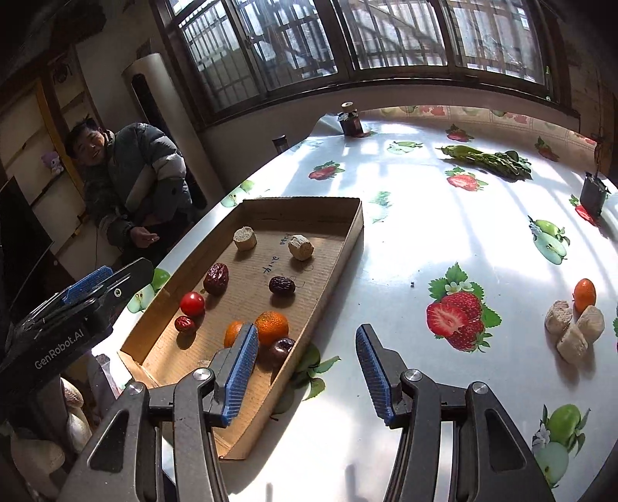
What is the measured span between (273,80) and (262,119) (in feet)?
1.072

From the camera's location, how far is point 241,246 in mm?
319

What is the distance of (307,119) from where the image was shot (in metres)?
1.272

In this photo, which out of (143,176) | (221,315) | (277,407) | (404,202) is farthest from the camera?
(143,176)

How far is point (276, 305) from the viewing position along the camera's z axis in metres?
0.242

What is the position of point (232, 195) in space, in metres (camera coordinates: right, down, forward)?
(-0.144, -0.141, 0.437)

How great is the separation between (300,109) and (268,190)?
3.691 feet

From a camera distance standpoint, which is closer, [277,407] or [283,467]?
[283,467]

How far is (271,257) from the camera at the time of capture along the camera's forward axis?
0.299 meters

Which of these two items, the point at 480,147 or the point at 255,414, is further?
the point at 480,147

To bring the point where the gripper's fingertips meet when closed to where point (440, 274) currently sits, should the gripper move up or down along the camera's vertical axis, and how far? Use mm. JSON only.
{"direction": "up", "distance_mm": 29}

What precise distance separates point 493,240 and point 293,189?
1.129ft

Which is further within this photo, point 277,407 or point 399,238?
point 399,238

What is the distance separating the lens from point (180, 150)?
1492mm

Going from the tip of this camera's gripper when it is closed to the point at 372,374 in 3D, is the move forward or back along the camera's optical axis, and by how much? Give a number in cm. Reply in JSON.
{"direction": "back", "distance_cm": 4.7}

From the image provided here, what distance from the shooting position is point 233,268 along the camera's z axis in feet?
1.011

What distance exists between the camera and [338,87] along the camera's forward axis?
1.036 metres

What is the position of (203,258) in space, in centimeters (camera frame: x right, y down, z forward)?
(-14.8, -1.2, 32.1)

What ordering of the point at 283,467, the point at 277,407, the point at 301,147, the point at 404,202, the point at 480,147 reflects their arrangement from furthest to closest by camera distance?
the point at 301,147, the point at 480,147, the point at 404,202, the point at 277,407, the point at 283,467

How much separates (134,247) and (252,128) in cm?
119.5

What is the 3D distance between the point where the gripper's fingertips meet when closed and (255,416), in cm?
7.5

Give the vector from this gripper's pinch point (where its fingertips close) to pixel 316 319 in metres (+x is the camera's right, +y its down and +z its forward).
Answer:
(0.008, 0.009, 0.071)

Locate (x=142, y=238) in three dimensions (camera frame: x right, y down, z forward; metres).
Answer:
(-0.658, -0.113, 0.789)

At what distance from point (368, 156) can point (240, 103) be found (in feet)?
5.350

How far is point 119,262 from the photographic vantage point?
5.184 feet

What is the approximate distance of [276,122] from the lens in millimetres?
1369

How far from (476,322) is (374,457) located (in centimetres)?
14.0
